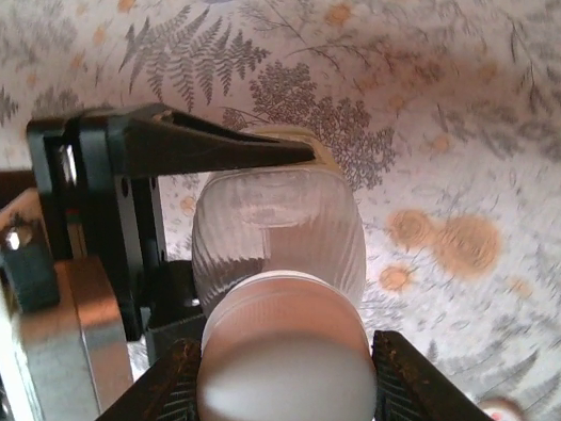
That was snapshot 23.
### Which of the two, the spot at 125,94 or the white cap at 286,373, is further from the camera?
the spot at 125,94

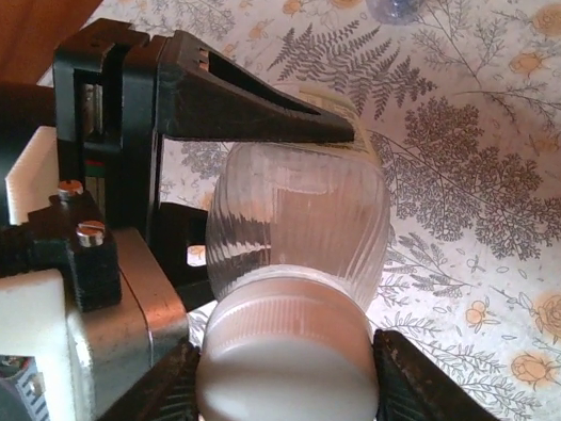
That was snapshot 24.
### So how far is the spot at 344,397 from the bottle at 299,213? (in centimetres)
about 5.5 centimetres

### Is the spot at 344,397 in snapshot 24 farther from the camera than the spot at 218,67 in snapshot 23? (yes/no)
no

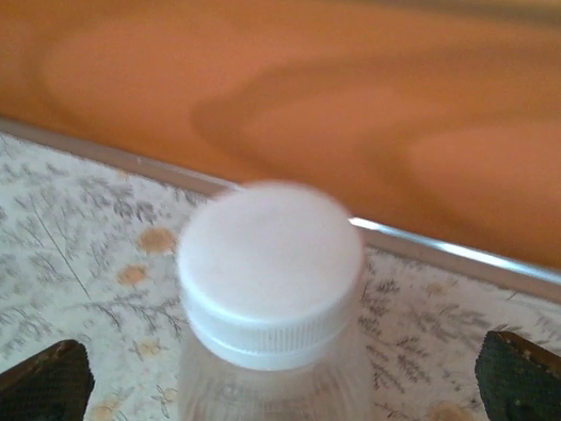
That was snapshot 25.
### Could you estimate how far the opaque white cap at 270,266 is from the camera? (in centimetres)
about 7.8 centimetres

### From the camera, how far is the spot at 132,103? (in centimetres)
about 42.5 centimetres

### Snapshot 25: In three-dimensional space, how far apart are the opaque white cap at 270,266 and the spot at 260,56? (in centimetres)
about 28.9 centimetres

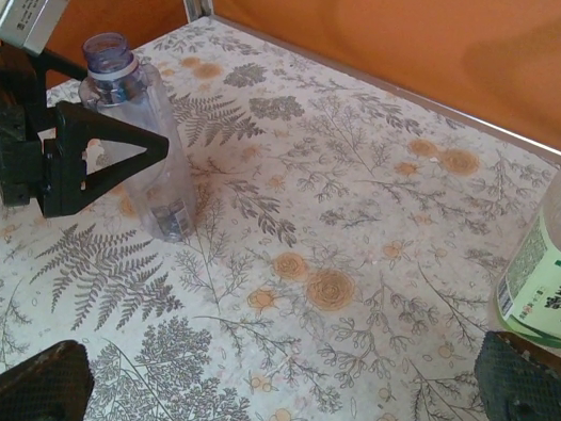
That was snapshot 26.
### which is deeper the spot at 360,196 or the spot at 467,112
the spot at 467,112

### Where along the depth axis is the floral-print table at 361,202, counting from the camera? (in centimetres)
about 39.8 centimetres

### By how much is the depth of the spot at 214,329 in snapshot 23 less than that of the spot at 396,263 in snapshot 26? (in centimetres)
25.5 centimetres

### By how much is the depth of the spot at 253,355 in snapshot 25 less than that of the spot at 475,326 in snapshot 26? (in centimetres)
23.1 centimetres

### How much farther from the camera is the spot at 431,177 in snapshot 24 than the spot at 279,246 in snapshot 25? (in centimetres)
23.8 centimetres

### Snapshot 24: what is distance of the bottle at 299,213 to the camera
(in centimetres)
about 12.4 centimetres

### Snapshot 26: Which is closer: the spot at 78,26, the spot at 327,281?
the spot at 327,281

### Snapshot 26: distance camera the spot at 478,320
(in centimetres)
about 31.0 centimetres

